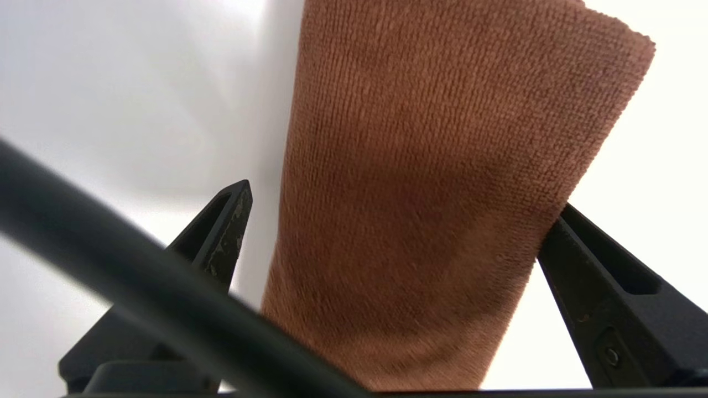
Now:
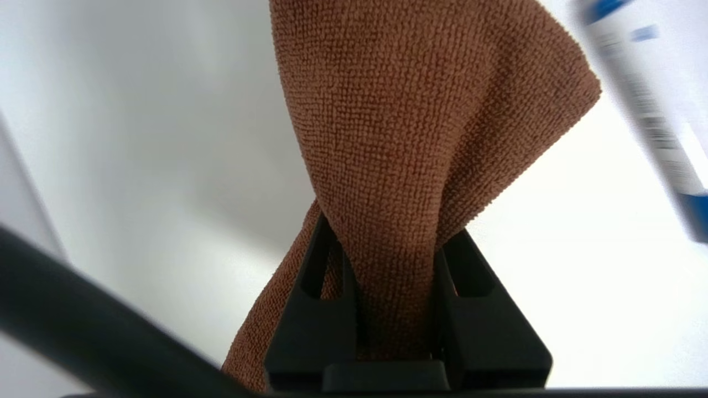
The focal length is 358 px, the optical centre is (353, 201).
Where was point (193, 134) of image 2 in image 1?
[111, 82]
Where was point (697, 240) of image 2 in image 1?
out of view
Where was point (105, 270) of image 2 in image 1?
out of view
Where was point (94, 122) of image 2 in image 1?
out of view
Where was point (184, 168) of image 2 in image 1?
[87, 135]
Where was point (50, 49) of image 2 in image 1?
out of view
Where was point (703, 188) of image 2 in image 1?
out of view
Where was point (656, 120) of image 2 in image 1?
out of view
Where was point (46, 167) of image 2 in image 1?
out of view
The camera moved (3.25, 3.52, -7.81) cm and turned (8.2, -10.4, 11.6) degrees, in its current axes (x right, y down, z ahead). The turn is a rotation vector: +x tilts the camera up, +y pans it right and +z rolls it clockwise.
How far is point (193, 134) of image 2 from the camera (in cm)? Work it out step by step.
In image 1: (111, 82)
Lens distortion: small
Corrected for the turn = (111, 82) rotated by (-8.2, 10.4, -11.6) degrees = (189, 183)
Parallax in y = 183 - 134 = 49 px
Pixels from centre = 183 - 201 = -18 px
Depth = (focal length × move down - pixels from centre × move ahead) / parallax = (358 × 3.52 - (-18) × (-7.81)) / 49 = (1260.16 - 140.58) / 49 = 1119.58 / 49 = 22.8 cm
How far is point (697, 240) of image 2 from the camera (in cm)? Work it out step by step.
In image 1: out of view, so can't triangulate
Depth ≈ 19.8 cm
